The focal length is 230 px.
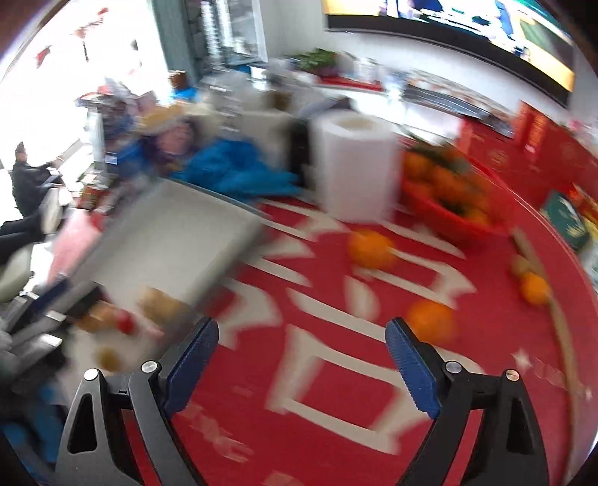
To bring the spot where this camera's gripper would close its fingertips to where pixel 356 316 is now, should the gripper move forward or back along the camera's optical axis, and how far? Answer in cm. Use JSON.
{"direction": "forward", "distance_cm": 4.9}

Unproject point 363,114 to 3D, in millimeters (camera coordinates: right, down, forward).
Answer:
(64, -146, 201)

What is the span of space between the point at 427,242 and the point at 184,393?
242 millimetres

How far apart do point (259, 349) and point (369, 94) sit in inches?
64.04

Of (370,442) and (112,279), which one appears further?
(112,279)

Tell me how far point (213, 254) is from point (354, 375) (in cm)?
17.5

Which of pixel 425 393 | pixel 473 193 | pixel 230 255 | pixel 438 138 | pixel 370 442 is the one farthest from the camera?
pixel 438 138

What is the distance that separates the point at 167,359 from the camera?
0.071 m

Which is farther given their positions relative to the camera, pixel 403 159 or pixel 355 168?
pixel 403 159

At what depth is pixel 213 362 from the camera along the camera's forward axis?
0.533ft

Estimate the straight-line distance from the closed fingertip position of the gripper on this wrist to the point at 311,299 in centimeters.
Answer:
6.3

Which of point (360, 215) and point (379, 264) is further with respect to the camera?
point (360, 215)

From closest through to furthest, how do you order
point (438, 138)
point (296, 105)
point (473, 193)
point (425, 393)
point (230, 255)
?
1. point (425, 393)
2. point (230, 255)
3. point (473, 193)
4. point (296, 105)
5. point (438, 138)

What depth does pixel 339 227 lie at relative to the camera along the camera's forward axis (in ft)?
0.783

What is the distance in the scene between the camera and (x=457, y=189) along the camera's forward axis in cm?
18.4

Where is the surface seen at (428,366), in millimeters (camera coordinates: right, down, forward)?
(46, 40, 68)

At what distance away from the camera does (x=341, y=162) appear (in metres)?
0.193

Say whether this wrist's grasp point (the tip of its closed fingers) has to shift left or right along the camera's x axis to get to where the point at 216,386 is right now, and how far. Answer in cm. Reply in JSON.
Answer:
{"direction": "left", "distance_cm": 6.6}

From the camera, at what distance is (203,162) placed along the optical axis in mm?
275

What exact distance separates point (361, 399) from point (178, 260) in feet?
0.721

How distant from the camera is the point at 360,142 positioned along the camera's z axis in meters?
0.172

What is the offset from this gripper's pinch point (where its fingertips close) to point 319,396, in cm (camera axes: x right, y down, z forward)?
(1.2, 6.4, 1.4)

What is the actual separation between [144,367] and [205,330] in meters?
0.034

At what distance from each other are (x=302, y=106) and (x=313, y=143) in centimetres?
6.8

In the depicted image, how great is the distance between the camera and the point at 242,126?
0.801 feet

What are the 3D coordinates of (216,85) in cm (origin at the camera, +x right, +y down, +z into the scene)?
(-10.1, -20.4, 20.6)

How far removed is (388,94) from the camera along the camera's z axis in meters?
1.114
